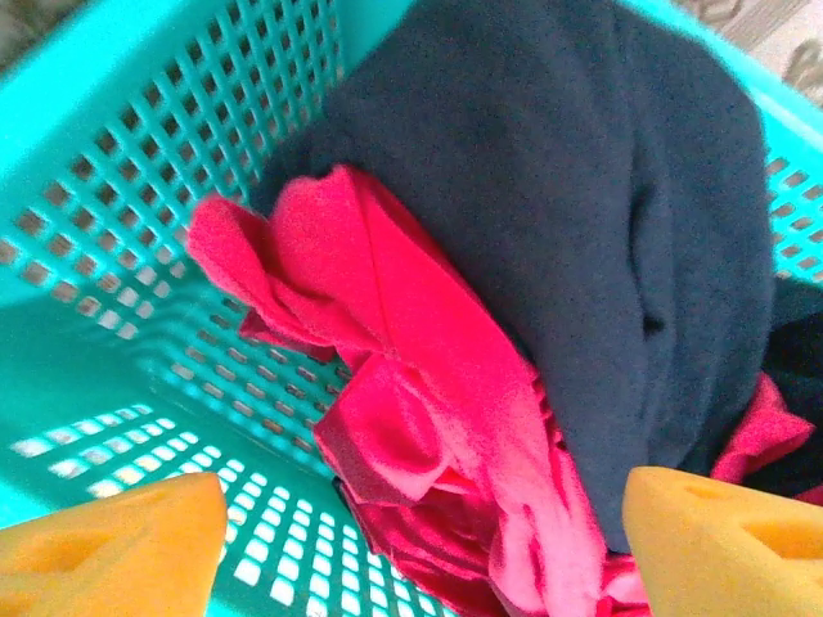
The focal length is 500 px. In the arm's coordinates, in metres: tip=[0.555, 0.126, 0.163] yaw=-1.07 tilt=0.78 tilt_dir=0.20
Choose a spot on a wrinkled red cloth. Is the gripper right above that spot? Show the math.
Wrinkled red cloth: at (441, 437)
Where the gripper would land: (356, 477)
Error right in the image ≈ 0.020 m
Error up in the image ≈ 0.012 m
Image right, in the arm's axes = (cos(yaw), sin(yaw)) = (cos(-1.07), sin(-1.07)) = (0.480, -0.877)
Image up, in the arm's axes = (-sin(yaw), cos(yaw)) = (0.877, 0.480)
Move = error right × image right + error up × image up = 0.020 × (0.480, -0.877) + 0.012 × (0.877, 0.480) = (0.020, -0.012) m
Target = tip + move = (0.555, 0.126) + (0.020, -0.012) = (0.575, 0.114) m
Length of the move = √(0.020² + (-0.012)²) = 0.023 m
Lined up (within 0.02 m)? 0.023 ≥ 0.02, so no
